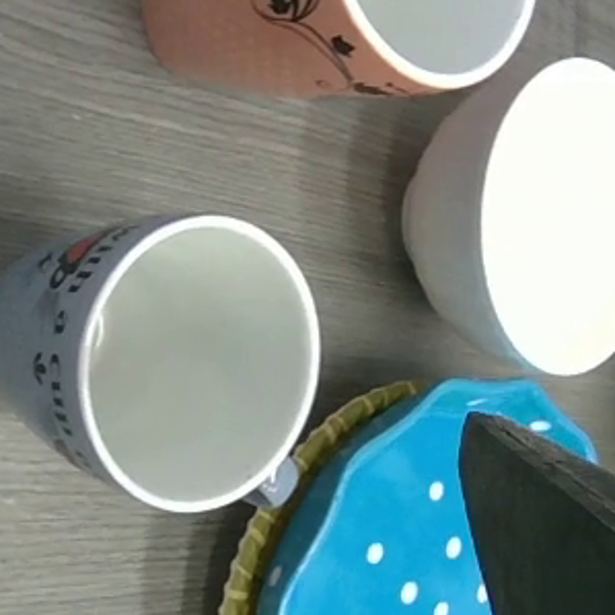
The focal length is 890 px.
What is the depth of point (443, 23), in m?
0.25
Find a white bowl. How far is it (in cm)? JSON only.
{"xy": [558, 210], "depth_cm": 34.6}
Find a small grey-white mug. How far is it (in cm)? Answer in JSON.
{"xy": [157, 358], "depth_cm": 25.5}
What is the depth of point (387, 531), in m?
0.33
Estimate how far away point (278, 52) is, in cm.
23.1
